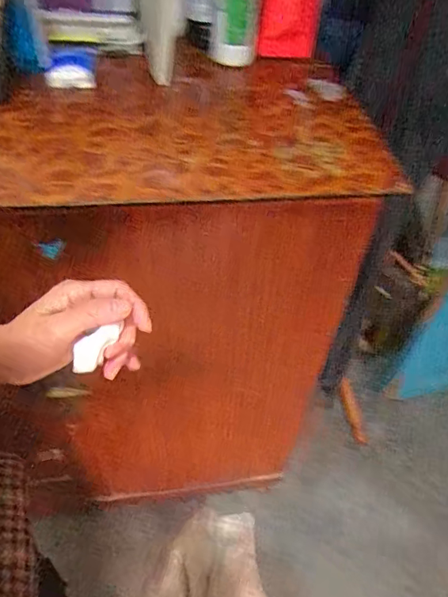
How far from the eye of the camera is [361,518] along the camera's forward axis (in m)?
1.299

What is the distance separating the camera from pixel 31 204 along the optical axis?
47.0 cm

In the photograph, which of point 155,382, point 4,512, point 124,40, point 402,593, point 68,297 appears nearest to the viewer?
point 4,512

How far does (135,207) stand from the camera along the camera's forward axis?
0.488 meters

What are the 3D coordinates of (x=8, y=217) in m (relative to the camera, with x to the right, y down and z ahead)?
(-0.232, -0.088, 0.508)

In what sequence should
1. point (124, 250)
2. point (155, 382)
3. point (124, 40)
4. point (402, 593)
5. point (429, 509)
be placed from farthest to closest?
point (429, 509) → point (402, 593) → point (155, 382) → point (124, 40) → point (124, 250)

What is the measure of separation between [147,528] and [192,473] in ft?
0.668

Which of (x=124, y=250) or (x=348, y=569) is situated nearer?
(x=124, y=250)

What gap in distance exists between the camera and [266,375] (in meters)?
0.799

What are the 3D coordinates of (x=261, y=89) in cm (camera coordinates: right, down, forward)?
(5.6, -31.0, 66.7)

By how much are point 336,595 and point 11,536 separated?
1.148m

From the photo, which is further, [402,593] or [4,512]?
[402,593]

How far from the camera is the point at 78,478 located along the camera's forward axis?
3.190 ft

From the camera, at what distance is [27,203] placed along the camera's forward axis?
1.540 feet

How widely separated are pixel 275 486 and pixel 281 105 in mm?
1060

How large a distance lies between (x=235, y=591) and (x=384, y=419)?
117.9 centimetres

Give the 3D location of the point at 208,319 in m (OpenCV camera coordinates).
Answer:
(-0.022, 0.030, 0.679)

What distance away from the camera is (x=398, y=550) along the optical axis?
1258mm

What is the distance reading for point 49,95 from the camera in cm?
60.9

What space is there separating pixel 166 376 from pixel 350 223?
0.394 meters

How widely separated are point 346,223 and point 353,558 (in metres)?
1.049

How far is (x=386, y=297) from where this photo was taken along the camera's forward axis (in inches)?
42.38
